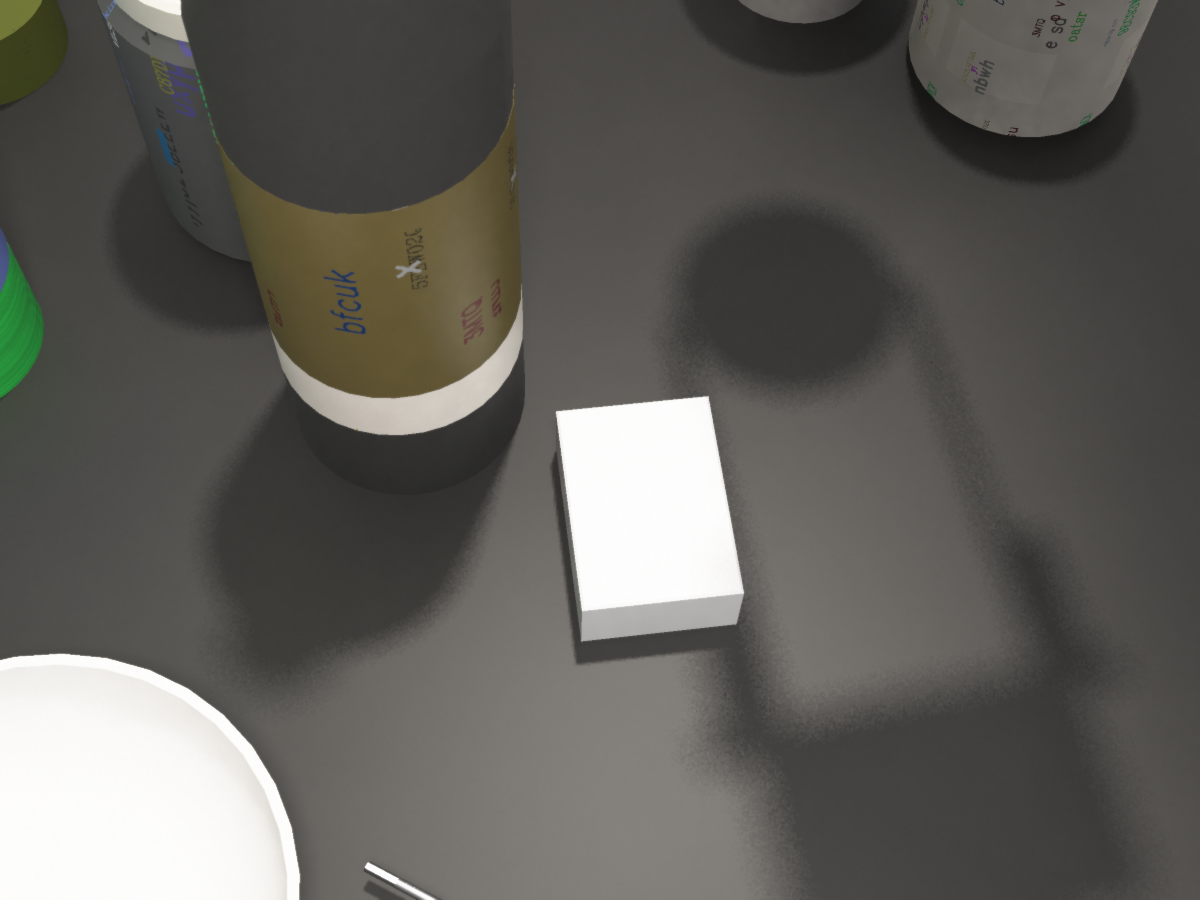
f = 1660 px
Question: From the box at pixel (647, 519), how far is the spot at pixel (165, 252)?
1) 20 cm
2) 11 cm
Answer: 1)

Question: Of the box at pixel (647, 519) and the spot at pixel (321, 39), which has the smaller depth?
1) the spot at pixel (321, 39)
2) the box at pixel (647, 519)
Answer: 1)

Question: depth of the spot at pixel (192, 114)
1) 82 cm
2) 19 cm
3) 50 cm
4) 30 cm
Answer: 3)

Question: The spot at pixel (321, 39) to the spot at pixel (796, 699), how far?
1) 25 cm
2) 39 cm
3) 97 cm
4) 62 cm
Answer: 1)

Question: Does the spot at pixel (165, 252) lie beyond 30 cm of the camera?
1) No
2) Yes
Answer: 2)

